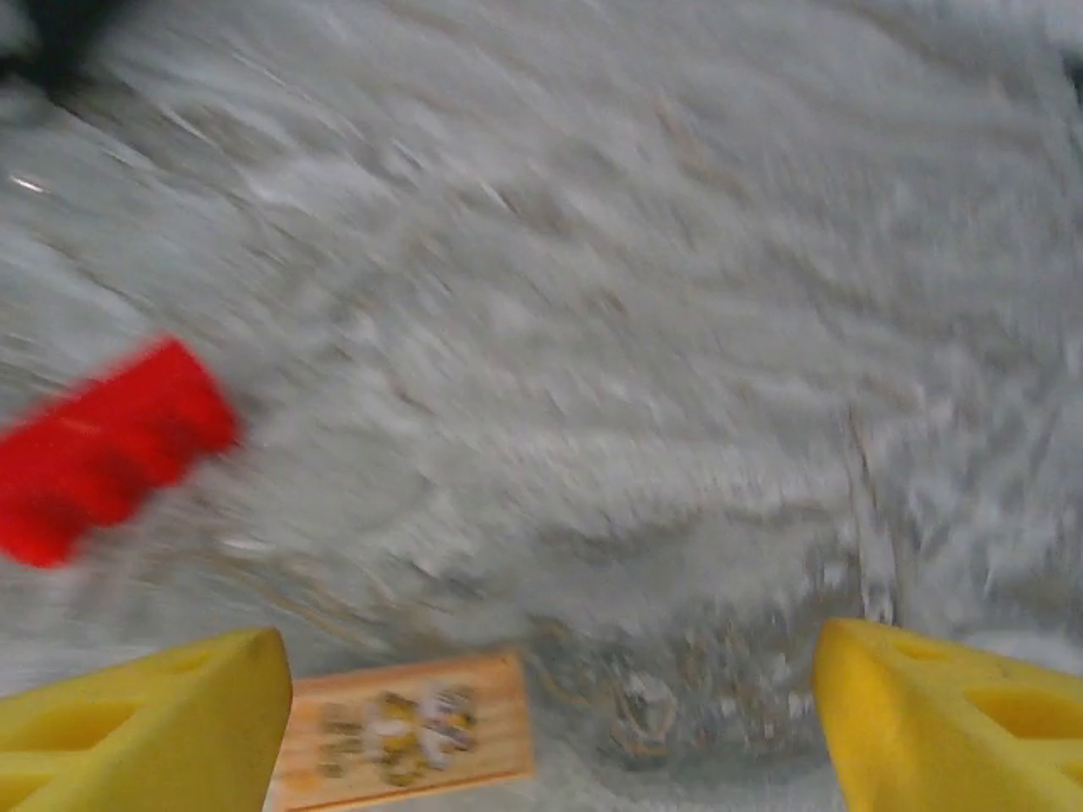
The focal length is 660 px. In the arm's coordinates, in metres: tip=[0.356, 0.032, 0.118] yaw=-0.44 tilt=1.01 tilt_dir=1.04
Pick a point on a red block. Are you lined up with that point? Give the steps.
Red block: pixel (85, 460)
Going straight down, the gripper lands at: (502, 725)
Gap right in the picture ≈ -0.106 m
Gap up in the picture ≈ 0.055 m
Picture right, in the arm's axes = (cos(yaw), sin(yaw)) = (cos(-0.44), sin(-0.44)) = (0.905, -0.426)
Picture up, in the arm's axes = (-sin(yaw), cos(yaw)) = (0.426, 0.905)
Move = gap right × picture right + gap up × picture up = -0.106 × (0.905, -0.426) + 0.055 × (0.426, 0.905) = (-0.073, 0.095) m
New position = tip + move = (0.356, 0.032) + (-0.073, 0.095) = (0.283, 0.127) m
Distance to move = √((-0.073)² + 0.095²) = 0.120 m
Lined up (within 0.02 m)? 0.120 ≥ 0.02, so no
